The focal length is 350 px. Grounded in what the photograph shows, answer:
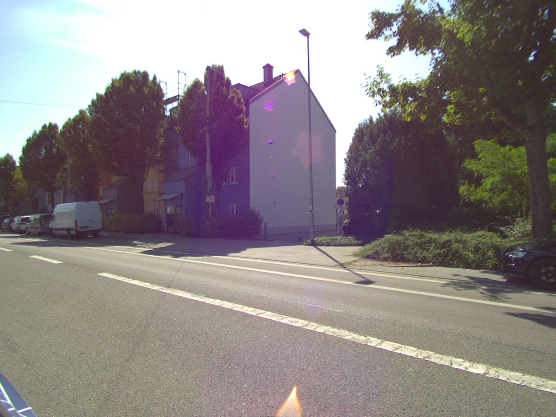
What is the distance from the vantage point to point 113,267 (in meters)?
9.73

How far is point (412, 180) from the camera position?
49.7 ft

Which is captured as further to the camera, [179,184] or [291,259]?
[179,184]

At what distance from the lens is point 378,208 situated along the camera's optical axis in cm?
1666

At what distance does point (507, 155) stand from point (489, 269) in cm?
658

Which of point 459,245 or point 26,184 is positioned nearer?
point 459,245

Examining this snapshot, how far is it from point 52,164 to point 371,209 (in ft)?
132

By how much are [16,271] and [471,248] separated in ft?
41.9

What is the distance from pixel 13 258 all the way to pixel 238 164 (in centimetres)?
1561

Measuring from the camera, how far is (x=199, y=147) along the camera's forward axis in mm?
22730

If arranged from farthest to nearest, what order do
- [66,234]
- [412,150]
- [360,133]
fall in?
[66,234]
[360,133]
[412,150]

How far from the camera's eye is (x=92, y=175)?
117ft

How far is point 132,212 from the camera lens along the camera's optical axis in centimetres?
3375

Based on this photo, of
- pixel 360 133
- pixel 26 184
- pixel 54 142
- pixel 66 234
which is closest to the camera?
pixel 360 133

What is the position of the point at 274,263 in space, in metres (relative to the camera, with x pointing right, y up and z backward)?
(-0.12, -1.77, -11.54)

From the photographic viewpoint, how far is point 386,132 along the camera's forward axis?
1620cm

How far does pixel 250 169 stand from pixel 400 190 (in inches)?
466

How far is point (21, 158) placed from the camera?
41970mm

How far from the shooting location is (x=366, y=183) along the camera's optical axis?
16484 mm

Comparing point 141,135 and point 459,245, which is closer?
point 459,245

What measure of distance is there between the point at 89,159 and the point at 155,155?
11.7 metres

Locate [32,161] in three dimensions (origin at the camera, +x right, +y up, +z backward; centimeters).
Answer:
(-2894, 536, -4036)

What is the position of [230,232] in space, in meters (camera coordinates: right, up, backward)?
(-3.06, -1.50, -22.25)
